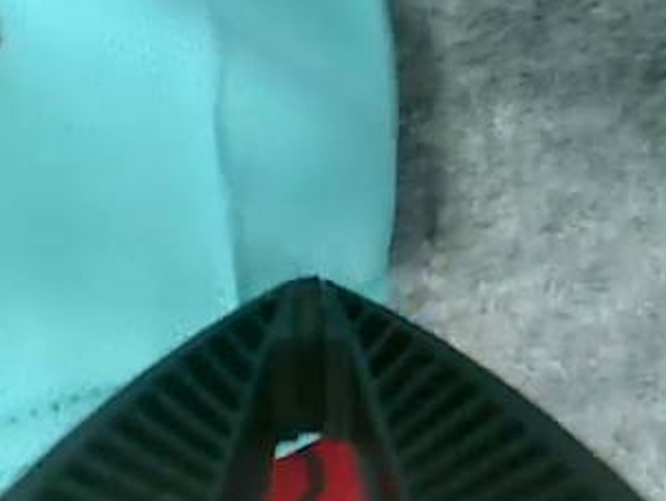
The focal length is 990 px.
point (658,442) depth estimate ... 0.19 meters.
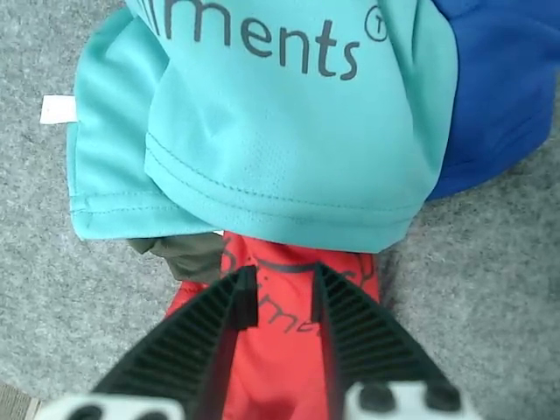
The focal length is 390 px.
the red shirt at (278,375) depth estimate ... 0.19 meters.
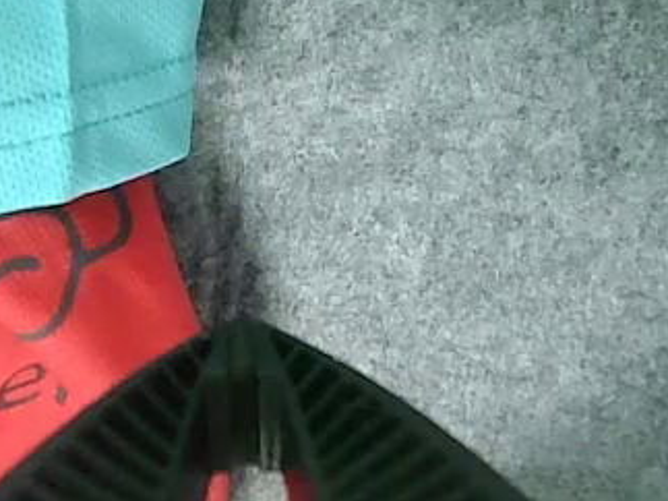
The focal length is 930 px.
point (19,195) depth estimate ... 0.14 meters.
